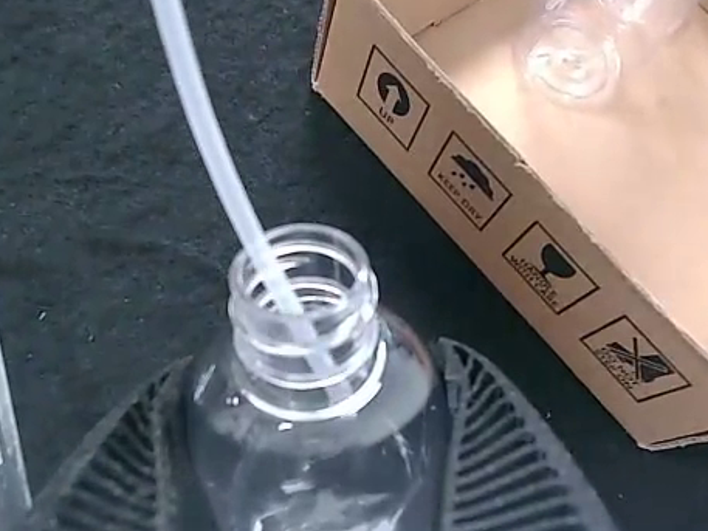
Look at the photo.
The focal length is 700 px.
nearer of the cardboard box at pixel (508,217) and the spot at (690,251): the cardboard box at pixel (508,217)
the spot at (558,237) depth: 17.3 centimetres
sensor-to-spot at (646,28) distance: 25.1 centimetres
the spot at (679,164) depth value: 23.7 centimetres
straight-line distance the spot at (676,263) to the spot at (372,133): 10.3 centimetres
